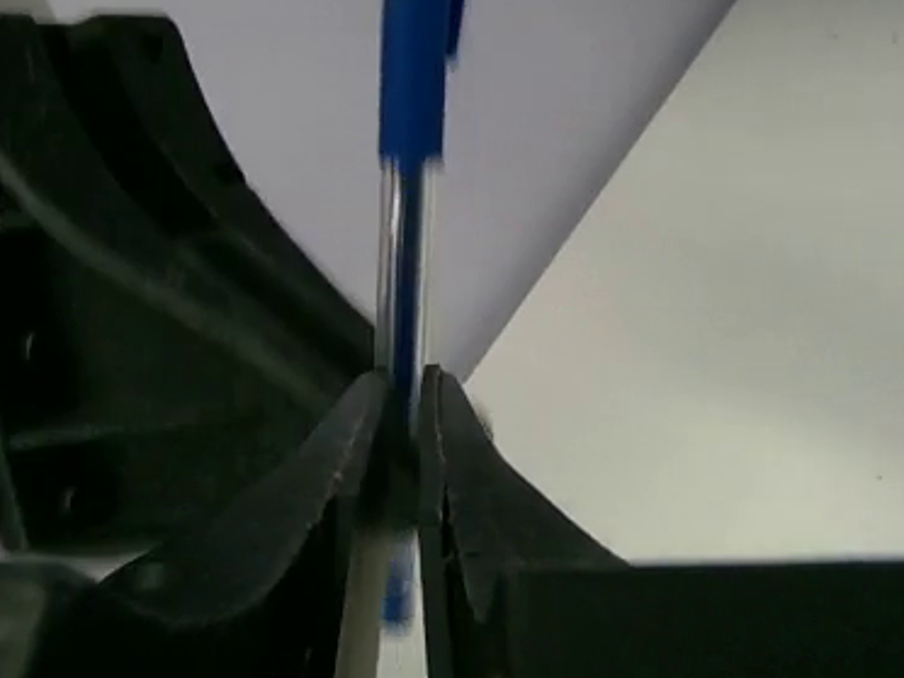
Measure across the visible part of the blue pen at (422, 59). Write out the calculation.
Real size ≈ 1.0 cm
Endpoints: (383, 57), (453, 62)
Size in the image = sqrt((453 - 383)^2 + (62 - 57)^2) = 70 px
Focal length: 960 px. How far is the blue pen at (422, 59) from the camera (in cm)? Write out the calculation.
Depth = focal length * real size / size in the image = 960 * 1.0 / 70 = 13.7 cm
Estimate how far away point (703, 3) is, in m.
0.771
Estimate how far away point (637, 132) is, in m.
0.770
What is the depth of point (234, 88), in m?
0.642
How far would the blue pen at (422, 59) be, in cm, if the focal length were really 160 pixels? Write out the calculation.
Depth = focal length * real size / size in the image = 160 * 1.0 / 70 = 2.3 cm
